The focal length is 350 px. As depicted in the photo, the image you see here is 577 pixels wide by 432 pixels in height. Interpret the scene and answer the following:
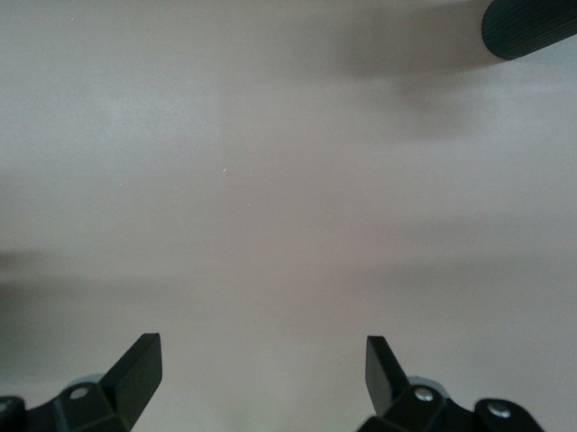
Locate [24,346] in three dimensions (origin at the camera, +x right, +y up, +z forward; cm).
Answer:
(-48.6, -23.6, 63.2)

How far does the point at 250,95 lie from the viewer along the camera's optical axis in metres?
0.541

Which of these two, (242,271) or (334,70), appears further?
(242,271)

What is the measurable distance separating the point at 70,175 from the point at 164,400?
1.445 ft

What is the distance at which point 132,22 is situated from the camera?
0.523 metres

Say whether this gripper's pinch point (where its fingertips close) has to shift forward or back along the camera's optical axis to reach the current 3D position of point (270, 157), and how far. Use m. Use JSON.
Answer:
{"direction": "forward", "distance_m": 0.396}

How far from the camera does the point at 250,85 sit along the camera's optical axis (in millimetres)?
538

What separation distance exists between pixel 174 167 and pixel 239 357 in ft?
1.164

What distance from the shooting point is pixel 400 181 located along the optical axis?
22.18 inches

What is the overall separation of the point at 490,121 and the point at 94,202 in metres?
0.655

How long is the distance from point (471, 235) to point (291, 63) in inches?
15.88

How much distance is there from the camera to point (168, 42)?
52.8 centimetres

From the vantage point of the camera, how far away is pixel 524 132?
21.49 inches

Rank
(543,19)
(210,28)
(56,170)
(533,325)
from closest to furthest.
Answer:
(543,19) < (210,28) < (56,170) < (533,325)

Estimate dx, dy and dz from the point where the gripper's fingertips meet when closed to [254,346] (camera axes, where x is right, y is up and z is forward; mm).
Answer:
(-54, -173, 462)

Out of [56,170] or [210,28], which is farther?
[56,170]

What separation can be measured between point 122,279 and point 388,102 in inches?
20.99

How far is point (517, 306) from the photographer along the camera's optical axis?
602 millimetres

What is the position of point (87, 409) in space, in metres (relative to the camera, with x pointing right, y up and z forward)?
(-0.058, -0.055, 0.099)

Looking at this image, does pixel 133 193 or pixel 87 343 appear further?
pixel 87 343

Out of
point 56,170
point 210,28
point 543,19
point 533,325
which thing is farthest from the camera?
point 533,325

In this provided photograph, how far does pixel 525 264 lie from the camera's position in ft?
1.927

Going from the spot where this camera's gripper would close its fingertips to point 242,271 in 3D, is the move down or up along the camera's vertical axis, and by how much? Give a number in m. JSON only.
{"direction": "down", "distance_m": 0.033}

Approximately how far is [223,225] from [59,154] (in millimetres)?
289

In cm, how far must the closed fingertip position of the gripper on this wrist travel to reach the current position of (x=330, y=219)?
42.4

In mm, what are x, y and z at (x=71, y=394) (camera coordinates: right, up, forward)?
(-67, -54, 105)

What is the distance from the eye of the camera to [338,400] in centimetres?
64.4
